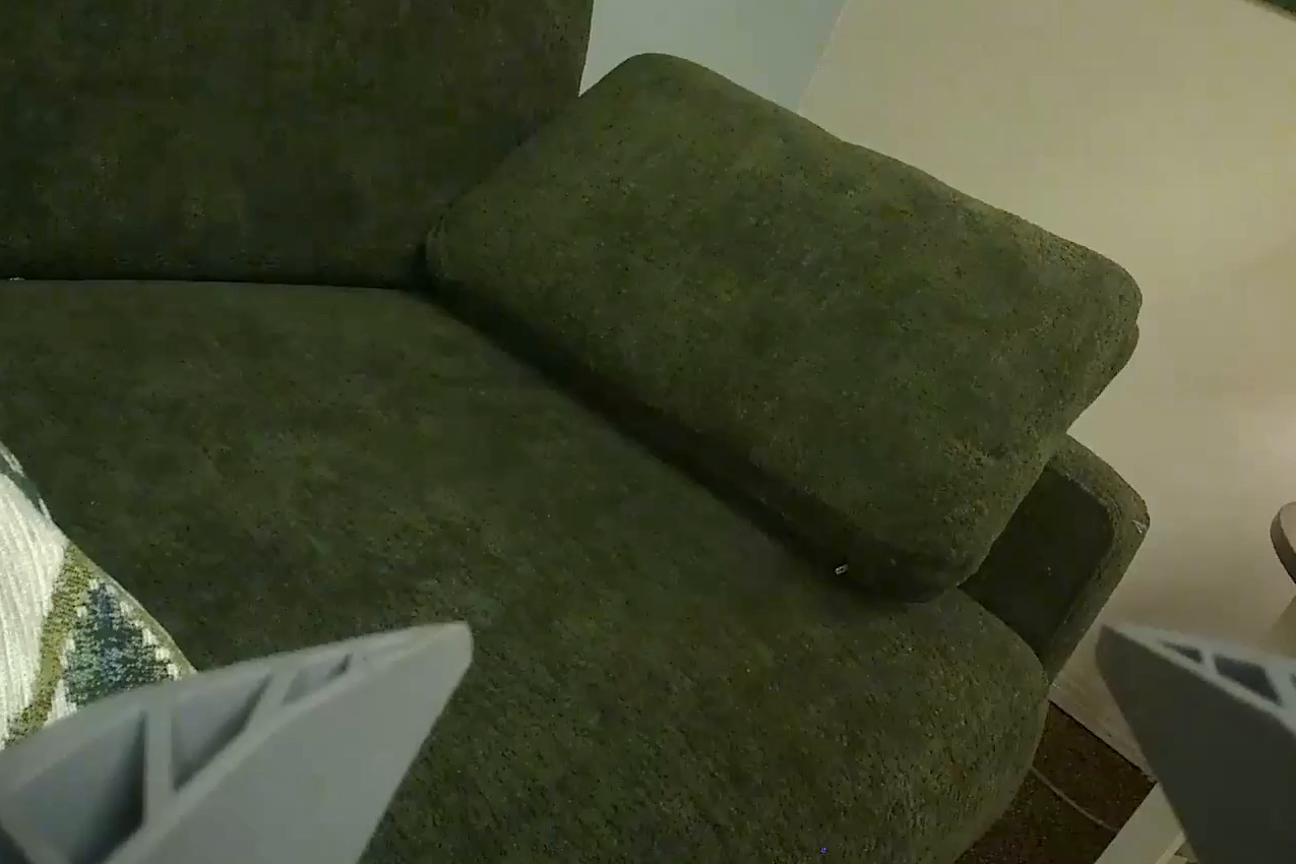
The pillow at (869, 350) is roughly 10 inches across.
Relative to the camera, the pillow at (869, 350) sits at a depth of 24 inches.
